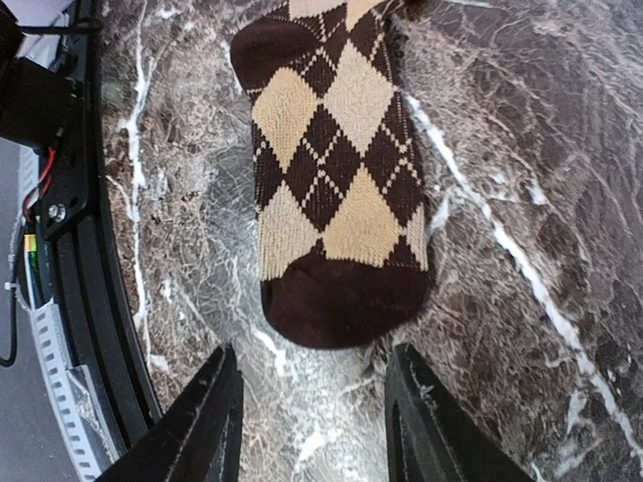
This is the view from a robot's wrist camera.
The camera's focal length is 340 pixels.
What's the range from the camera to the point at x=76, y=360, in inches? 7.6 inches or so.
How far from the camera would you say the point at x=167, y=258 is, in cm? Somewhere near 17.7 centimetres.
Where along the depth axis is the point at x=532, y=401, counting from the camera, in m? The point at x=532, y=401 sits about 0.115 metres away.
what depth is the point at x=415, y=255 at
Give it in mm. I'd say 129 millimetres.
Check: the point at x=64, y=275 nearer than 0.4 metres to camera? Yes
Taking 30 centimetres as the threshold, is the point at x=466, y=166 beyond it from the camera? No
